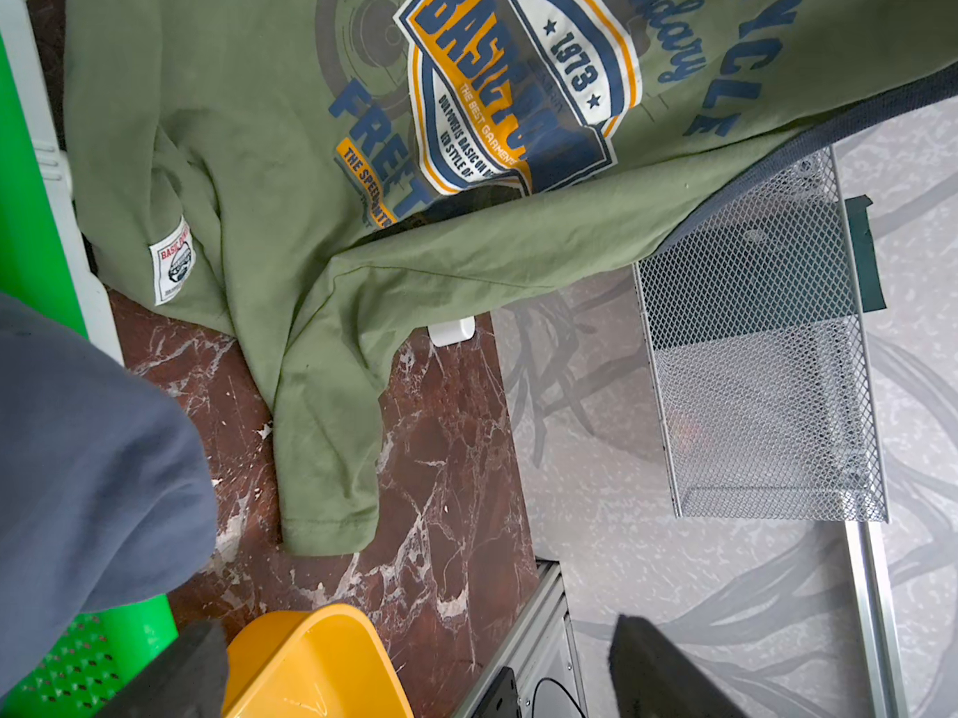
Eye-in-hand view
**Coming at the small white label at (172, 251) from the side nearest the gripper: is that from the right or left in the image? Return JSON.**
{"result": "right"}

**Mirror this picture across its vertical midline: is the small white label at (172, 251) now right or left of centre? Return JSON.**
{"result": "right"}

